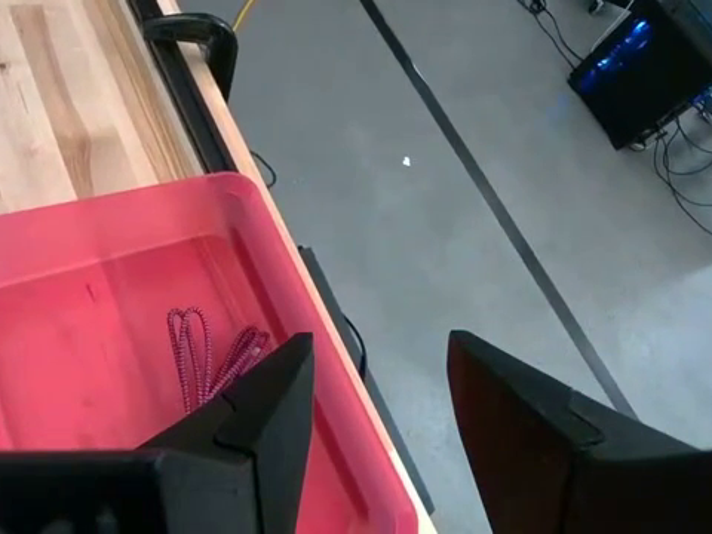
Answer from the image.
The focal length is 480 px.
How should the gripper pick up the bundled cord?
Pinch the whole bundle together and lift gently.
Depth to the pink tray seen at (x=80, y=282), please. Use m.
0.31 meters
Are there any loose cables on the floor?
Yes, some dark cables are lying on the floor at the upper right.
What's the distance from my viewpoint to pixel (x=408, y=436)? Use m.
1.31 meters
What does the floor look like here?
It is a smooth grey floor with a dark line running diagonally across it.
